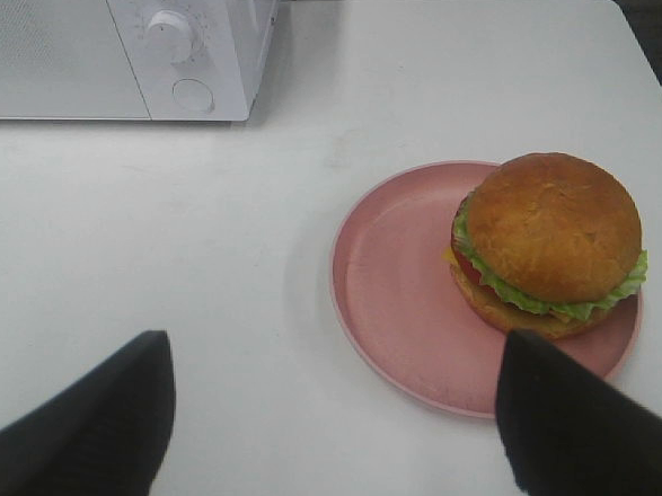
How far from the camera would you say the surface at (584, 204) is, in mm? Tell me briefly.
=> Roughly 322 millimeters.
Give an estimate of the distance between the surface at (584, 204) and the surface at (240, 0). I need it in mm. Tell me briefly.
=> roughly 326 millimeters
Is the distance from the camera to the surface at (459, 484) smaller than the distance from the camera to the surface at (16, 168)? Write 1 for yes and 0 for no.
=> 1
Which would the camera see as farther away: the surface at (575, 238) or the surface at (522, 109)? Tell me briefly.
=> The surface at (522, 109) is deeper.
Estimate the distance from the camera to the surface at (535, 160). I need it in mm. Tell me briefly.
=> It's about 353 millimeters away.
